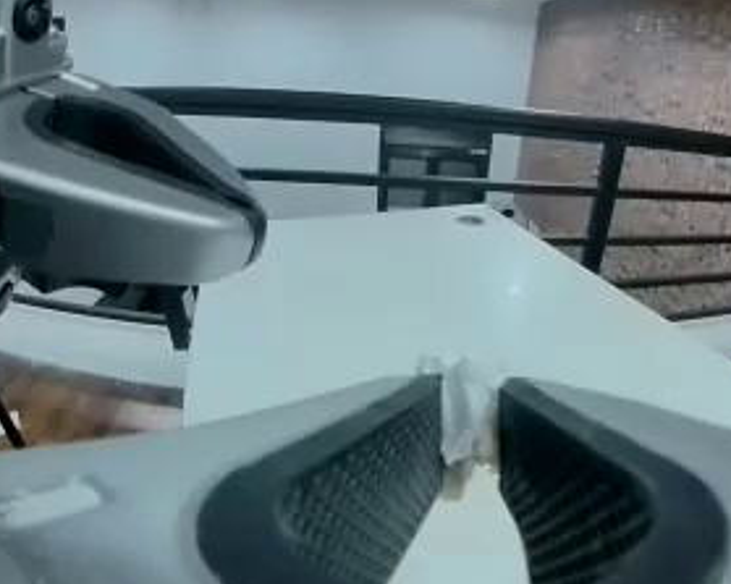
1. Estimate depth: the point at [658, 250]. Report lengths in cm. Roughly is fine. Format: JSON
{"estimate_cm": 275}
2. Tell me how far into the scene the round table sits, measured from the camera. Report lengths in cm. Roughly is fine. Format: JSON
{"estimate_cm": null}
